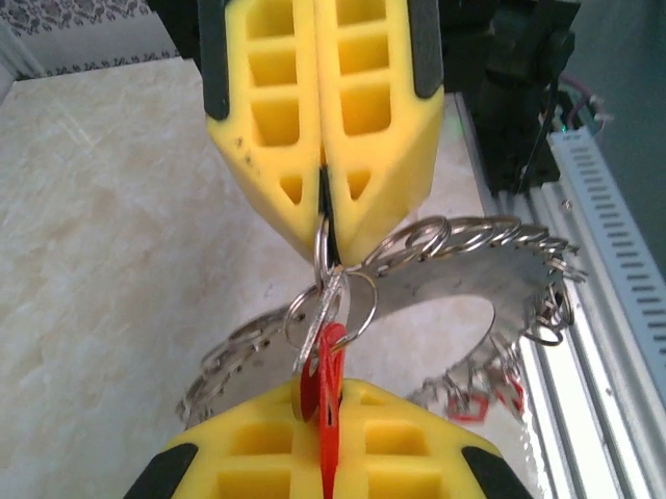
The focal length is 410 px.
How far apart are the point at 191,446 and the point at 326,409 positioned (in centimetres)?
2.2

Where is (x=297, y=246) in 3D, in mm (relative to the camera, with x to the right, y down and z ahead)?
(-7, -1, 94)

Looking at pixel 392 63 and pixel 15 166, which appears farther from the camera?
pixel 15 166

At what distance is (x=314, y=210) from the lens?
0.083 m

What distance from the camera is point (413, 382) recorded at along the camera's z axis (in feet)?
1.085

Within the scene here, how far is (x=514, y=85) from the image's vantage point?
1.283ft

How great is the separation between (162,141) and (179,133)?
0.97 inches

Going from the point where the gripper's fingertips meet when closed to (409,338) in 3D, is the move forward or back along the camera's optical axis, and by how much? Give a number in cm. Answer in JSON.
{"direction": "forward", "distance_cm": 25.7}

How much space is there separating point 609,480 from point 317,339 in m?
0.317

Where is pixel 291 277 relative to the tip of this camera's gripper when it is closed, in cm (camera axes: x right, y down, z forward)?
(-3.4, -1.1, 30.8)

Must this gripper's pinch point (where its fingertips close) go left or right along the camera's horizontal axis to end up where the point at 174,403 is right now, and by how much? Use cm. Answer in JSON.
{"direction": "left", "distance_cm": 13.2}

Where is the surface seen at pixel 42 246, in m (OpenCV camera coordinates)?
(-0.335, -0.007, 0.478)

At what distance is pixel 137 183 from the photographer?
20.09 inches

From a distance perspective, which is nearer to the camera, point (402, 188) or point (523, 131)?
point (402, 188)

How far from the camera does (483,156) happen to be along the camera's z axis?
0.439 m

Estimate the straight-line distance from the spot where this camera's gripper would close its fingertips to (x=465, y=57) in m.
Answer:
0.115

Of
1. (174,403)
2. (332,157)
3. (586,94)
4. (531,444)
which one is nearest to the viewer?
(332,157)

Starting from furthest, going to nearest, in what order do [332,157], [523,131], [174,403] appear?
[523,131] → [174,403] → [332,157]

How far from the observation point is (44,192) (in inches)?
20.88

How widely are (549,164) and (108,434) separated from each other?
1.598 feet

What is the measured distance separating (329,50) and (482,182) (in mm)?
381

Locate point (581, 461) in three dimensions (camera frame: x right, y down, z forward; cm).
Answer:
(17.9, 14.7, 28.5)

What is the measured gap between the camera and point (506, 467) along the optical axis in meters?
0.059

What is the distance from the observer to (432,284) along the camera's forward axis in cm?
11.8

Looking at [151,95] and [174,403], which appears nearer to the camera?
[174,403]

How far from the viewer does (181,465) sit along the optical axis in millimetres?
59

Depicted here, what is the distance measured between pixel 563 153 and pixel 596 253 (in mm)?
125
